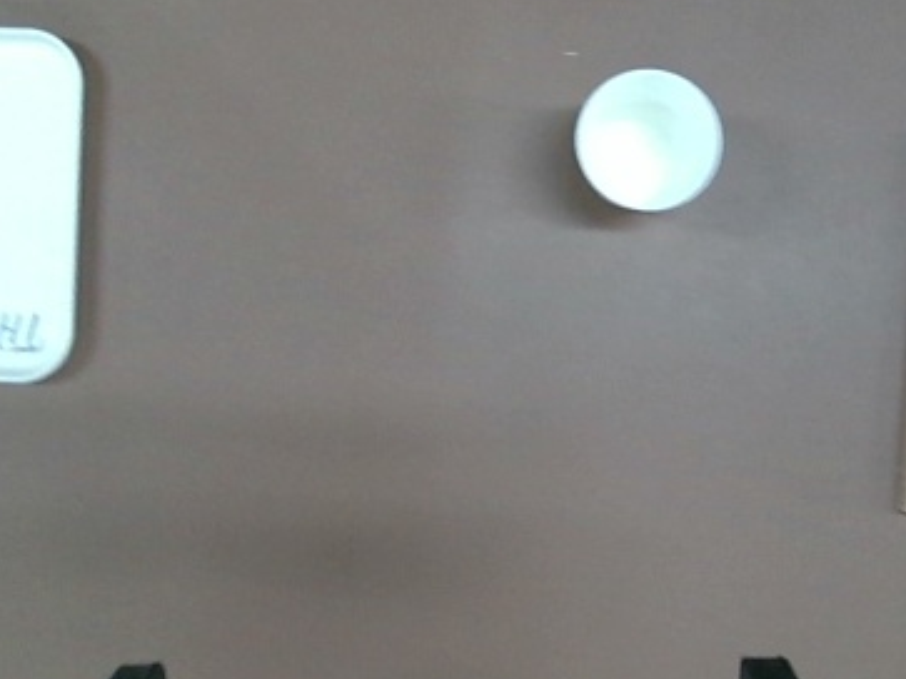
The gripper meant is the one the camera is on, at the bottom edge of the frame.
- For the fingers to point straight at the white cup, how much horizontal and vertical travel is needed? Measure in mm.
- 87 mm right, 118 mm up
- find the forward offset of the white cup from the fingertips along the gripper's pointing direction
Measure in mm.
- roughly 392 mm
